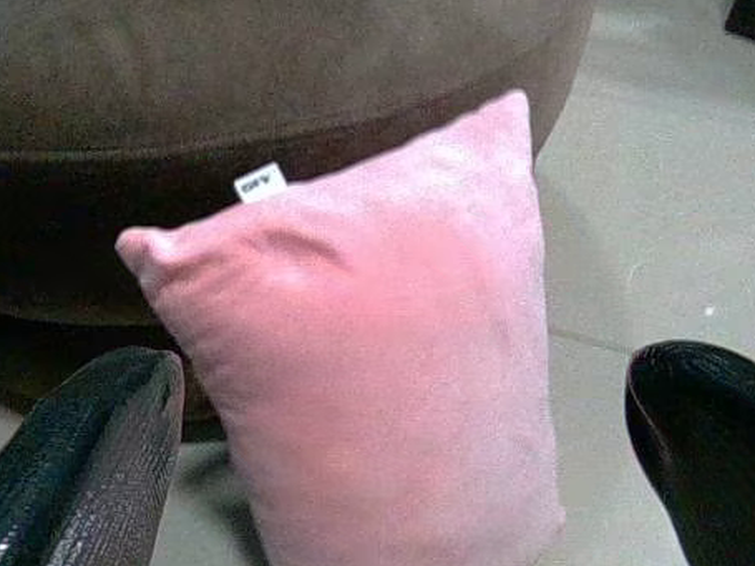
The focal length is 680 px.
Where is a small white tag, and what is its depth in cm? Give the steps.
Pixel: (263, 180)
Edges: (237, 197), (283, 174)
Size in pixels = √((283 - 237)² + (197 - 174)²) = 51 px
Actual size ≈ 3.2 cm
Distance from the camera = focal length × actual size / size in pixels = 680 × 3.2 / 51 = 42.7 cm
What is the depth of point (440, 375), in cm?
41.6
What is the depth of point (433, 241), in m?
0.410
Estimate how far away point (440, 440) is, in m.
0.424
